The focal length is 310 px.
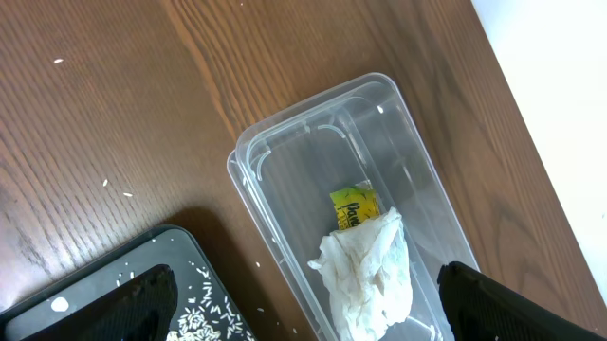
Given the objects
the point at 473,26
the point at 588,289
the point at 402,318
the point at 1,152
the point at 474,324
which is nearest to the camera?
the point at 474,324

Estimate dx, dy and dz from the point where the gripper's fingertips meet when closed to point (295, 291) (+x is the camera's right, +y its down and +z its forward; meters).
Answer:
(-0.009, 0.091, 0.223)

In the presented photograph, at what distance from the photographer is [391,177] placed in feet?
1.15

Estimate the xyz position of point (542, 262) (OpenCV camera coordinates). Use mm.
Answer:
(321, 124, 412)

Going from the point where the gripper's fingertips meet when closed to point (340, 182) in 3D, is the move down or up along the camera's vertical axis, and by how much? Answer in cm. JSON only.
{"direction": "up", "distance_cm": 2.2}

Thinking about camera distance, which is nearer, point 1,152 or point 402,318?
point 1,152

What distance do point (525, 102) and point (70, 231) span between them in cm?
53.3

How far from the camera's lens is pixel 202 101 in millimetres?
302

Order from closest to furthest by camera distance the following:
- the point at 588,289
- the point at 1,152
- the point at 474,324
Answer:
the point at 474,324, the point at 1,152, the point at 588,289

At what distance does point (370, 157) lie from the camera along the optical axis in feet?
1.13

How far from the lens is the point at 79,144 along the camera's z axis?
0.27 metres

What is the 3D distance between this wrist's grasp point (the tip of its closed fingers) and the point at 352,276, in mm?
219

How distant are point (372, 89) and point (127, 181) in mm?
232

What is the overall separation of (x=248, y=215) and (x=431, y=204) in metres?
0.21

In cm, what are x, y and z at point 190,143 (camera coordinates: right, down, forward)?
(-11.1, -2.7, 29.7)

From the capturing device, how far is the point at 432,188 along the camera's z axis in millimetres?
364

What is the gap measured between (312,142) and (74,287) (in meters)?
0.25

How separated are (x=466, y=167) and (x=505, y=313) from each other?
14.19 inches

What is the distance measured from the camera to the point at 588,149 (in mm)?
363

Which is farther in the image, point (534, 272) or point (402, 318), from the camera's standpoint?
point (534, 272)

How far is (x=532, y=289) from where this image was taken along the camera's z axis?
0.41 metres

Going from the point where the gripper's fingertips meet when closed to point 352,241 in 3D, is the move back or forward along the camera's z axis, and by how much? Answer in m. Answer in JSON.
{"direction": "forward", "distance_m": 0.202}

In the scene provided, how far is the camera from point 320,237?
0.33m

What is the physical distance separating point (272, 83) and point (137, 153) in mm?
148

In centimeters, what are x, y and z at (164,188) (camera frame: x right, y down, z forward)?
(-13.2, 1.6, 28.9)

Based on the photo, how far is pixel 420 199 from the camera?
36.0 cm

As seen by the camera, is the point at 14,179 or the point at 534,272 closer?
the point at 14,179
